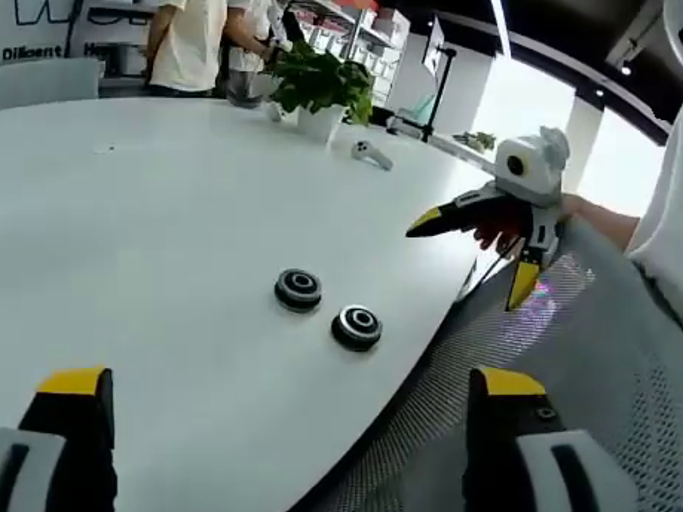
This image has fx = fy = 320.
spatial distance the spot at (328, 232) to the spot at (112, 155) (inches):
16.0
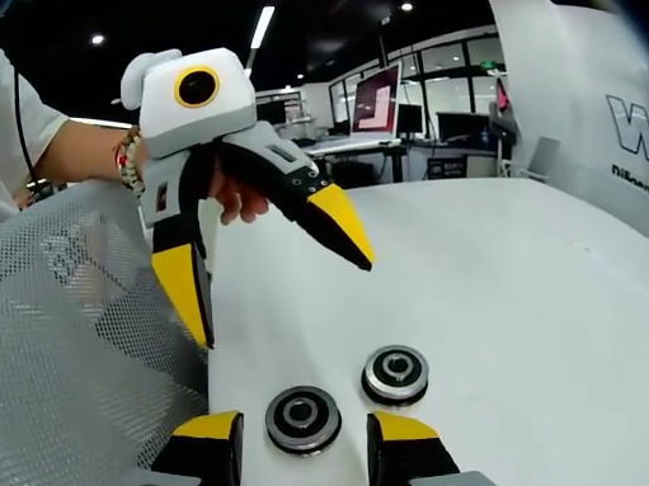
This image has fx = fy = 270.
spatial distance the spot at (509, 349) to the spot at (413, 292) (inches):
4.4
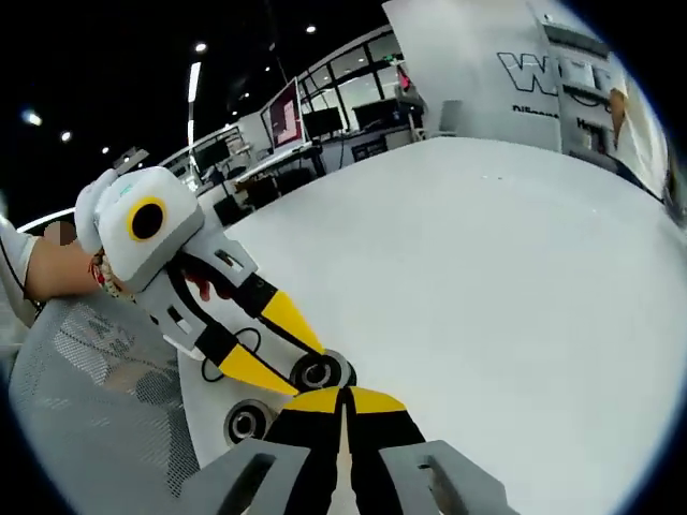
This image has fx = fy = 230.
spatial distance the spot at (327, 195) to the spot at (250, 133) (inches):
210.7
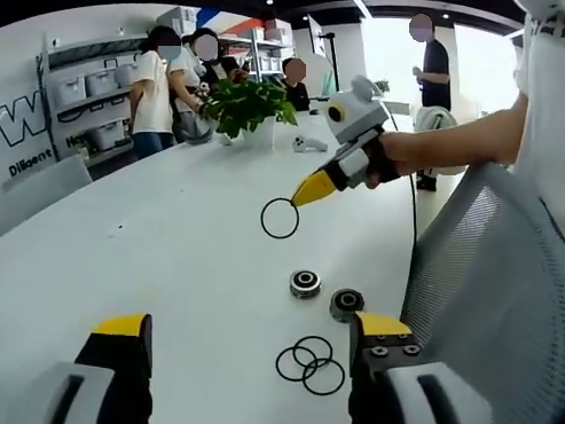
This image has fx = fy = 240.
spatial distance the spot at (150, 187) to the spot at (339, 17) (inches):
234.8
